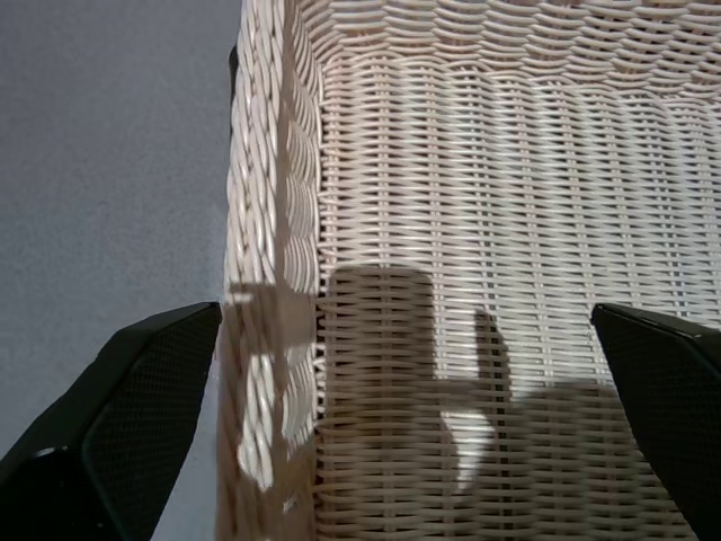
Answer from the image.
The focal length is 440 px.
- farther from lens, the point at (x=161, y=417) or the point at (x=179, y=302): the point at (x=179, y=302)
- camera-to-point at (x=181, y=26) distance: 640 mm
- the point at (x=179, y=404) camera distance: 88 mm
